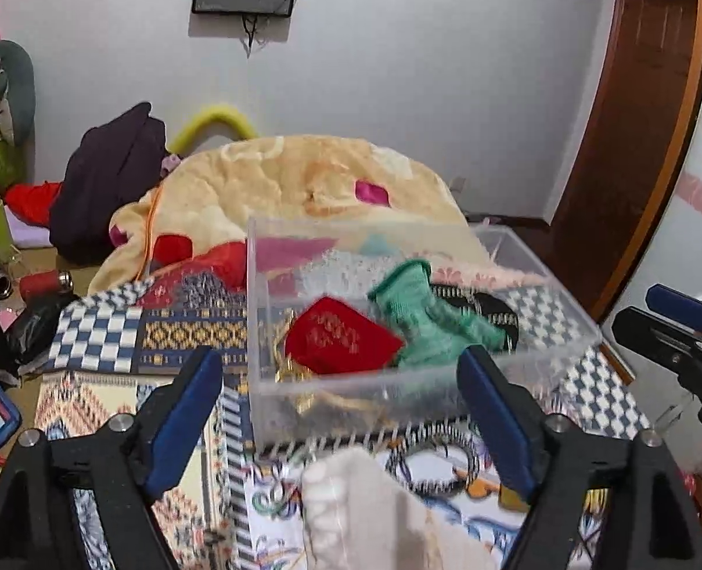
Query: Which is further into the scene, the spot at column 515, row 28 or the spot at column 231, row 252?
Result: the spot at column 515, row 28
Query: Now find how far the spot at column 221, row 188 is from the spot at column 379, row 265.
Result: about 0.510 meters
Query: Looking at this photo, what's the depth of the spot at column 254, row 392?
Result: about 0.158 meters
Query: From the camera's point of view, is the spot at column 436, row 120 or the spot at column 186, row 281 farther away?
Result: the spot at column 436, row 120
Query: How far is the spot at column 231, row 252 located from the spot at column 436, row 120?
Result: about 1.511 meters
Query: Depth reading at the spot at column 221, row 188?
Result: about 0.703 meters
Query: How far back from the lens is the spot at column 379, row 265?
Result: about 0.334 meters
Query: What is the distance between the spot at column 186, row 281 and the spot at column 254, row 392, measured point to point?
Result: about 0.283 meters
